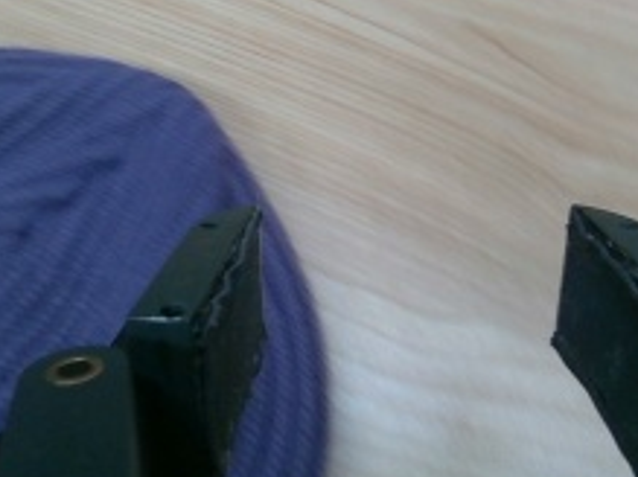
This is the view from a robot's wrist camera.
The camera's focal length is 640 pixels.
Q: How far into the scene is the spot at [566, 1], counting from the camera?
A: Approx. 205 mm
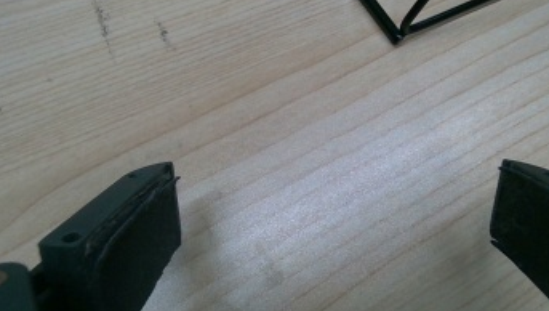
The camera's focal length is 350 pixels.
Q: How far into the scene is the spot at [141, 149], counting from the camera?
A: Approx. 125 mm
